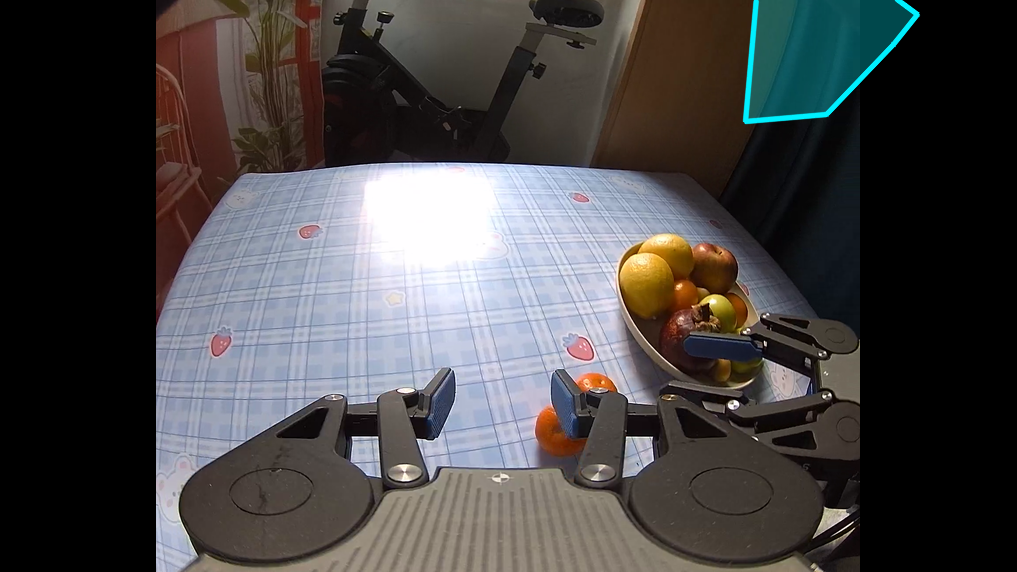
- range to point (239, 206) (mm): 321
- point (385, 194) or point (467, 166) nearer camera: point (385, 194)
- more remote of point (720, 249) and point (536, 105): point (536, 105)
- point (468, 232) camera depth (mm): 341
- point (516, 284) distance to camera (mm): 302
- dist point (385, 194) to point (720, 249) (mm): 397
